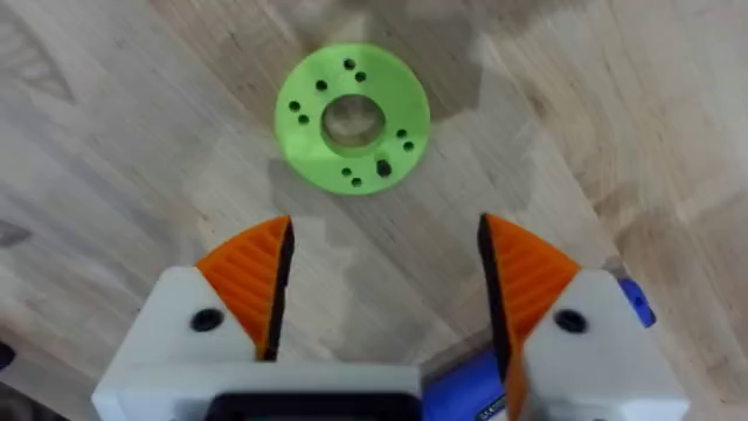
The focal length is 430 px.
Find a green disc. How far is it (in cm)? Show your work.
Pixel: (348, 69)
Edge pixels: (275, 118), (429, 118)
Span in pixels = 429 - 275 = 154 px
Real span ≈ 8.7 cm
Depth = focal length * real span / span in pixels = 430 * 8.7 / 154 = 24.3 cm
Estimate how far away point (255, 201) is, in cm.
28.3
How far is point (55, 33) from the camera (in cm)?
23.2
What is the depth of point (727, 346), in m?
0.370
